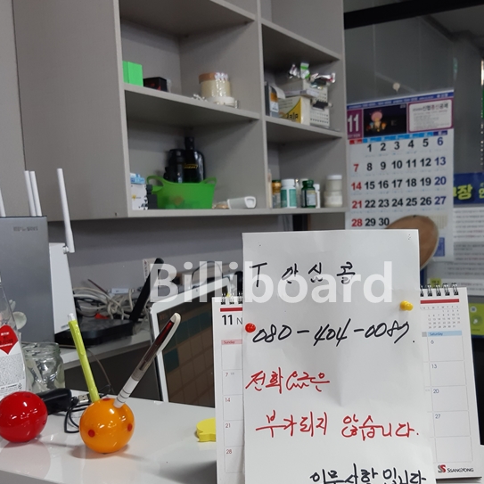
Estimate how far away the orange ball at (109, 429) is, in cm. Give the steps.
Edges: (106, 397), (106, 453)
Physical size ≈ 6.7 cm
Size in pixels = 453 - 397 = 56 px
Focal length ≈ 640 px
Distance = focal length * physical size / size in pixels = 640 * 6.7 / 56 = 76.6 cm
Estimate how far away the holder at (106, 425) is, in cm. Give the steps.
Edges: (106, 397), (106, 453)
Physical size ≈ 6.7 cm
Size in pixels = 453 - 397 = 56 px
Distance = focal length * physical size / size in pixels = 640 * 6.7 / 56 = 76.6 cm
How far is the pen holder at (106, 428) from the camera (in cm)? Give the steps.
Edges: (107, 397), (107, 453)
Physical size ≈ 6.7 cm
Size in pixels = 453 - 397 = 56 px
Distance = focal length * physical size / size in pixels = 640 * 6.7 / 56 = 76.6 cm
